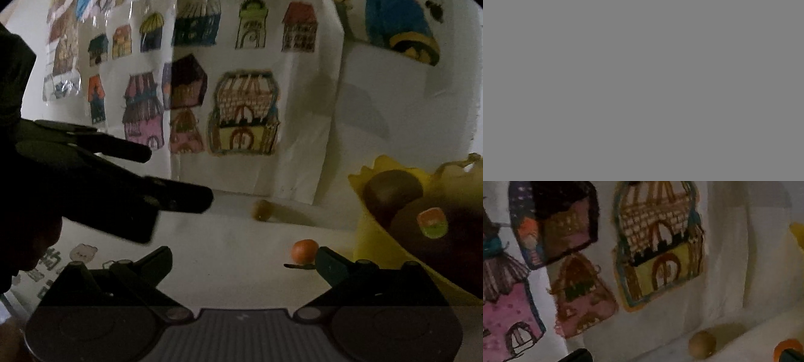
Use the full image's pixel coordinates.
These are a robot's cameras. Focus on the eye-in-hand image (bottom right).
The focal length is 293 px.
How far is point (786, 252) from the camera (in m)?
0.329
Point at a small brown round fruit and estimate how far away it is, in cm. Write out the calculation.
Location: (702, 344)
Edges: (689, 352), (715, 338)
Size in the image = sqrt((715 - 689)^2 + (352 - 338)^2) = 30 px
Physical size ≈ 2.9 cm
Depth = focal length * physical size / size in the image = 293 * 2.9 / 30 = 28.3 cm
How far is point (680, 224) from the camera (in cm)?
23.0
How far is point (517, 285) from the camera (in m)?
0.170
